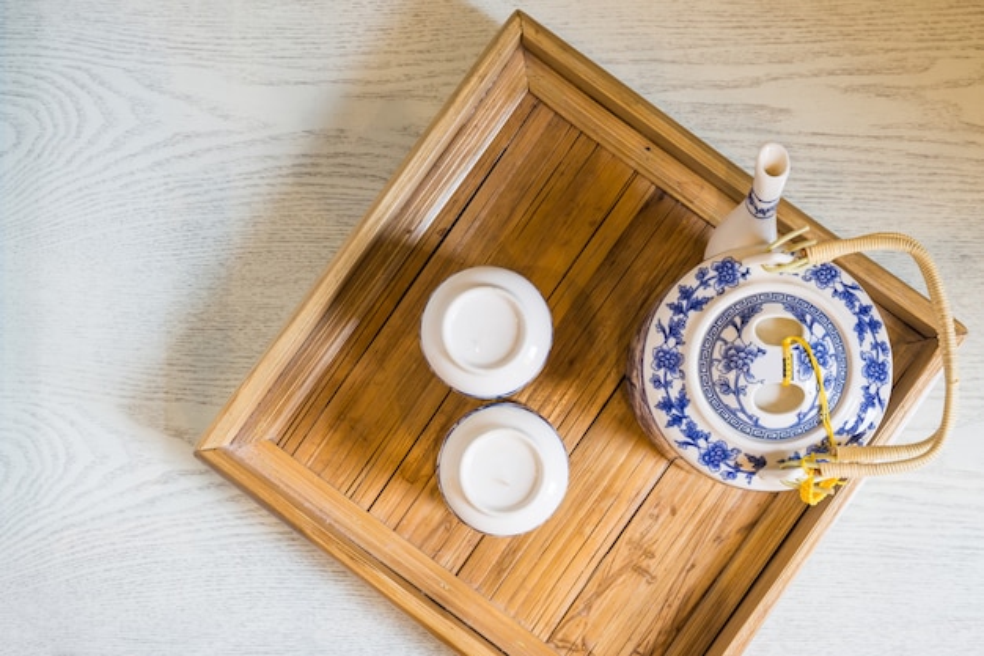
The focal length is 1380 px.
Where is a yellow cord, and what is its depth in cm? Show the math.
Location: (810, 461)
Edges: (799, 337), (822, 499)
Apparent span = sqrt((822 - 799)**2 + (499 - 337)**2) = 164 px
Actual span ~ 8.5 cm
Distance from the camera = focal length * actual span / apparent span = 1380 * 8.5 / 164 = 71.5 cm
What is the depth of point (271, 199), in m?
0.894
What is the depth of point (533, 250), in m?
0.841
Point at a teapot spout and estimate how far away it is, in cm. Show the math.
Location: (755, 206)
Edges: (709, 258), (785, 148)
Apparent span = sqrt((785 - 709)**2 + (258 - 148)**2) = 134 px
Actual span ~ 7.0 cm
Distance from the camera = focal length * actual span / apparent span = 1380 * 7.0 / 134 = 72.1 cm
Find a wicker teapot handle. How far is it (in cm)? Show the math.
Location: (947, 342)
Edges: (877, 235), (899, 471)
Apparent span = sqrt((899 - 877)**2 + (471 - 235)**2) = 237 px
Actual span ~ 12.0 cm
Distance from the camera = focal length * actual span / apparent span = 1380 * 12.0 / 237 = 69.9 cm
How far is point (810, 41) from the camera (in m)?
0.887
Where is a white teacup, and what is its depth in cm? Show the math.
Location: (486, 332)
Edges: (420, 331), (552, 332)
Apparent span = sqrt((552 - 420)**2 + (332 - 331)**2) = 132 px
Actual span ~ 7.4 cm
Distance from the camera = focal length * actual span / apparent span = 1380 * 7.4 / 132 = 77.4 cm
